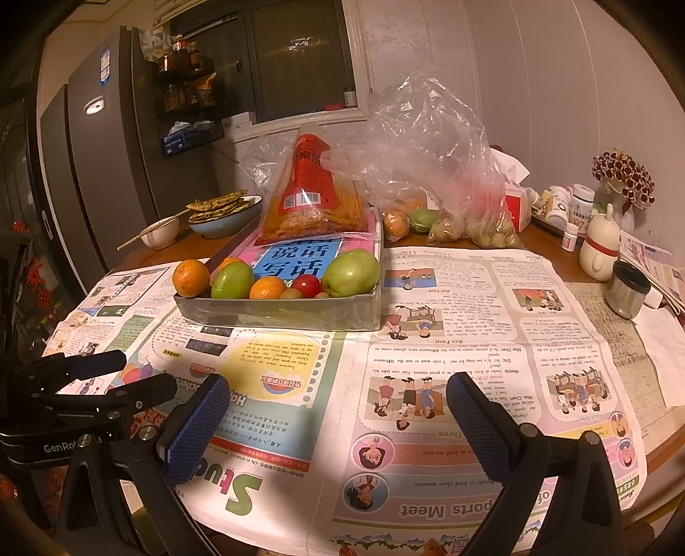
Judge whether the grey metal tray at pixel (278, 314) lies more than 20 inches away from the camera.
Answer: no
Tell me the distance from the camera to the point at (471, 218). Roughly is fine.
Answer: approx. 13 inches
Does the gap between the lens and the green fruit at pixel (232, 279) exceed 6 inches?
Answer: yes
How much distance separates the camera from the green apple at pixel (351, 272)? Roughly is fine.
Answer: approx. 8 inches
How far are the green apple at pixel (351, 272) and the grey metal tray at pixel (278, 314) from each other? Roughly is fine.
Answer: approx. 3 inches
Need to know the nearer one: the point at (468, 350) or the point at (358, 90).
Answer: the point at (468, 350)
